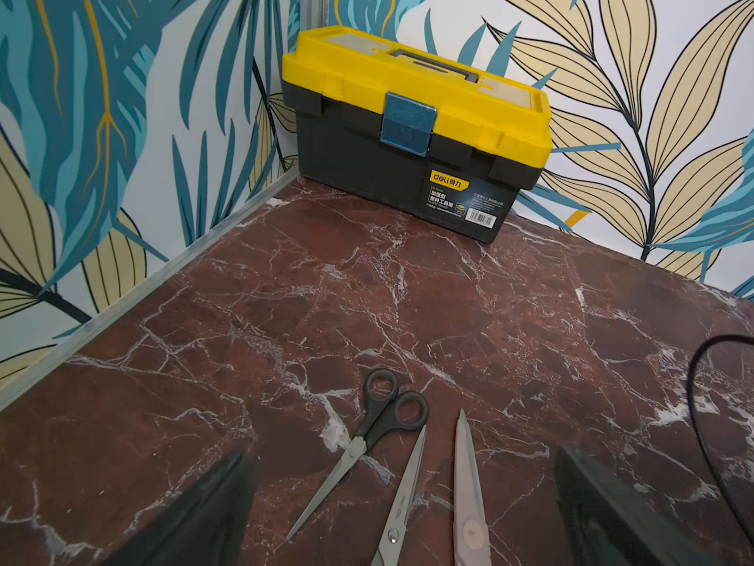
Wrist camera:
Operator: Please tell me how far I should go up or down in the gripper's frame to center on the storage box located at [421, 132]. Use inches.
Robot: 2.5in up.
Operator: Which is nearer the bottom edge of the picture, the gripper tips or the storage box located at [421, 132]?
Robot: The gripper tips.
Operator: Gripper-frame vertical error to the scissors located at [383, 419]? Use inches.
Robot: 5.1in down.
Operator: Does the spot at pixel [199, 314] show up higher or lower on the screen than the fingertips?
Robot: Higher.
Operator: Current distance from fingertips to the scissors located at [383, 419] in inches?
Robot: 7.2in.
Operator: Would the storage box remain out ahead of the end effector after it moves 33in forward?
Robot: No.
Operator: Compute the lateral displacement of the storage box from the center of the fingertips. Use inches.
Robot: 0.9in to the right.
